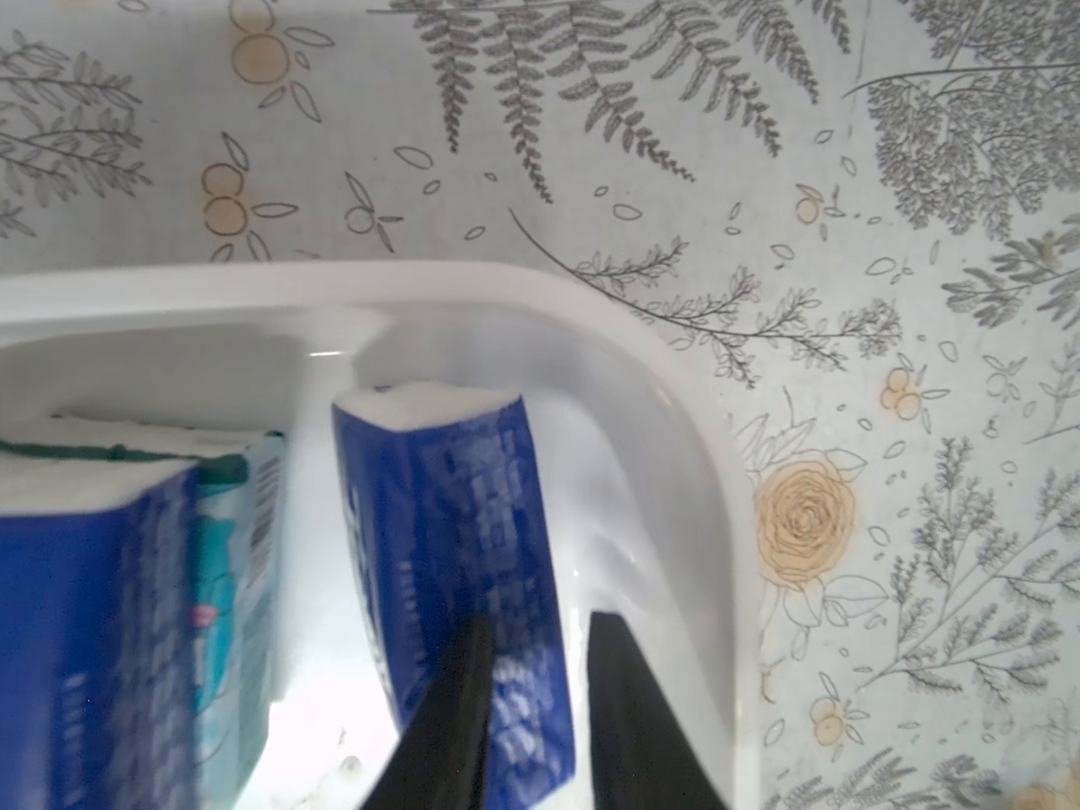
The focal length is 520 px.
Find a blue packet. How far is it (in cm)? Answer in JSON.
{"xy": [441, 486], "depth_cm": 9.0}
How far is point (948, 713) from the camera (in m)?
0.19
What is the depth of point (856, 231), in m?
0.16
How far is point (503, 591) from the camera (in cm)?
9.3
